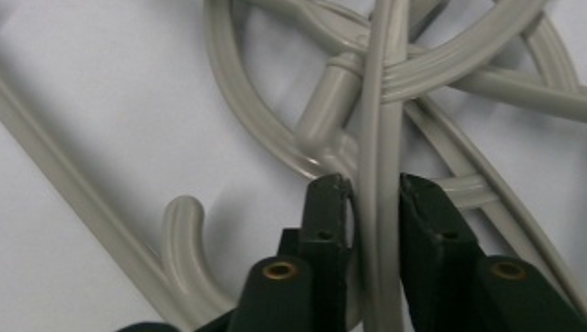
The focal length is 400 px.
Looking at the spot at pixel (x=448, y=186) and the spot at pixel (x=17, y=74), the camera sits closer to the spot at pixel (x=448, y=186).
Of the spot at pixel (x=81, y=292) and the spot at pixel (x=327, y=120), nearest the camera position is the spot at pixel (x=327, y=120).
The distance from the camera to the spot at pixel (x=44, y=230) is 14 centimetres.
